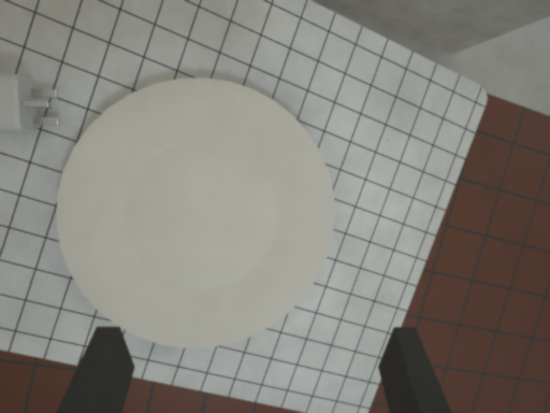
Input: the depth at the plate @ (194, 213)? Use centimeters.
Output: 34.9 cm
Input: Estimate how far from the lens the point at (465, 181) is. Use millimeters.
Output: 410 mm
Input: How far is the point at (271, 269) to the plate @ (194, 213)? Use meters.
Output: 0.091 m
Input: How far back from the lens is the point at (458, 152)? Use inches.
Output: 15.9 in
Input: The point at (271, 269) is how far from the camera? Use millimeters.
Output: 368 mm
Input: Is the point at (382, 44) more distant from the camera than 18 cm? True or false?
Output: true
